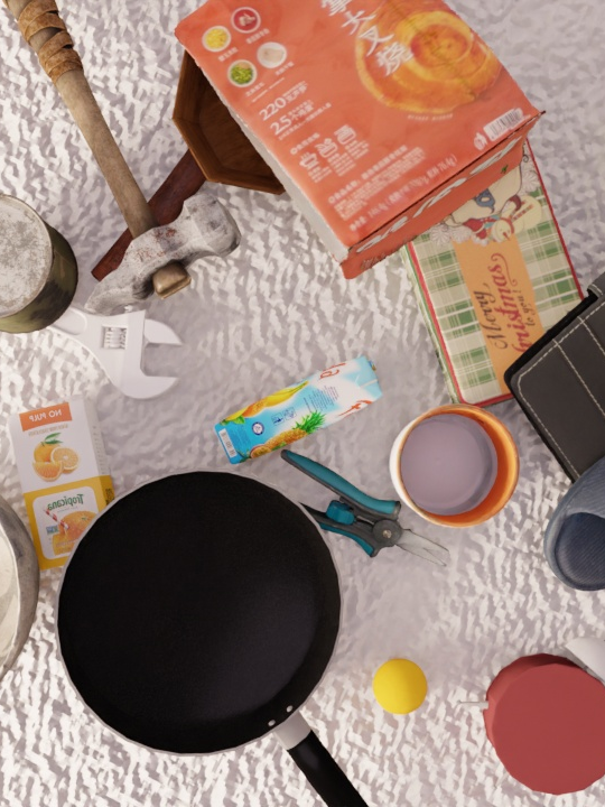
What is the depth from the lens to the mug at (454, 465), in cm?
73.0
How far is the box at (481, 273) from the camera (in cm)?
76.6
